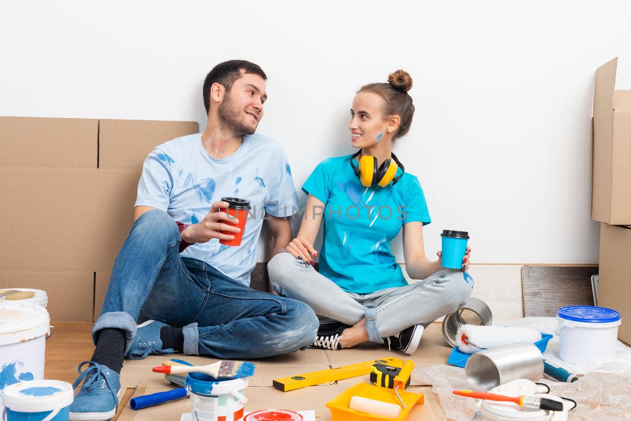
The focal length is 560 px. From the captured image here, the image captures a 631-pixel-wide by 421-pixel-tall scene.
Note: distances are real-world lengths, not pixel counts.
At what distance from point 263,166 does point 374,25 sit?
29.5 inches

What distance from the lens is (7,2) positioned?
85.0 inches

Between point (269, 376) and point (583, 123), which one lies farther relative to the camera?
point (583, 123)

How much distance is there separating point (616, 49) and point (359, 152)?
119 centimetres

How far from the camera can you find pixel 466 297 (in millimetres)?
1872

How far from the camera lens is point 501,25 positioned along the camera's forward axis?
7.61 ft

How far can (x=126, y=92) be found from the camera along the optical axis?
2.22 m

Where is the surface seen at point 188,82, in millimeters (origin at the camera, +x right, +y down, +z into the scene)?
(-511, -514, 2236)

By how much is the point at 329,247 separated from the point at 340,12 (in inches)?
37.5

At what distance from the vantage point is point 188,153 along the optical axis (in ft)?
6.81

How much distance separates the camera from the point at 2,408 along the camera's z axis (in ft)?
3.70

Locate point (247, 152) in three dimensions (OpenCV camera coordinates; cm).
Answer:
(-26, -22, 212)

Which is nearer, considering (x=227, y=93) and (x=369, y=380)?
(x=369, y=380)

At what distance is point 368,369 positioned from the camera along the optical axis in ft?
5.26

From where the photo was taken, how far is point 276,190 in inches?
85.2

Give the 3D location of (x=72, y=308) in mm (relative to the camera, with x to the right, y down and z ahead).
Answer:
(-955, 387, 2189)

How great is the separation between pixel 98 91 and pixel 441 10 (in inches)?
56.3

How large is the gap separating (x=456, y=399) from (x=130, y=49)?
69.1 inches

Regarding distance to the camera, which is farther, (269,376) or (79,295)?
(79,295)

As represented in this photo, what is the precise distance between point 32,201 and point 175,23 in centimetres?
90

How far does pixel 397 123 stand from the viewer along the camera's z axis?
6.97 ft
